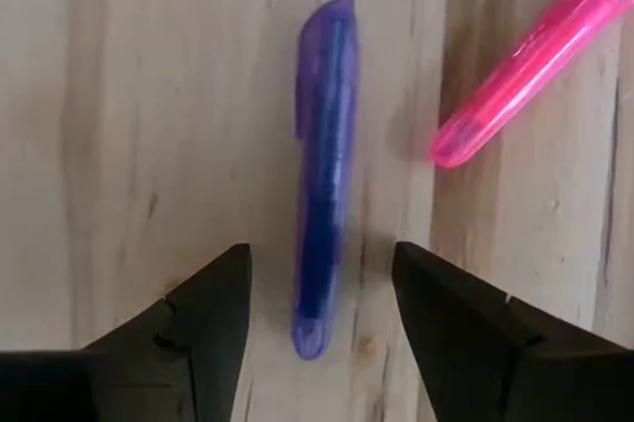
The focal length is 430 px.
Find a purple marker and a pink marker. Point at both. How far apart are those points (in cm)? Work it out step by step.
Purple marker: at (327, 175), depth ≈ 10.5 cm
Pink marker: at (541, 58), depth ≈ 10.1 cm
Offset in the image plane ≈ 5.8 cm
Depth offset = 10.5 - 10.1 = 0.4 cm
Distance = √(offset in the image plane² + depth offset²) = √(5.8² + 0.4²) = 5.8 cm
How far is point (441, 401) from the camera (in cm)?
8.2
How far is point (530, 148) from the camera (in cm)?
11.0
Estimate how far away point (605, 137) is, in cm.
10.9
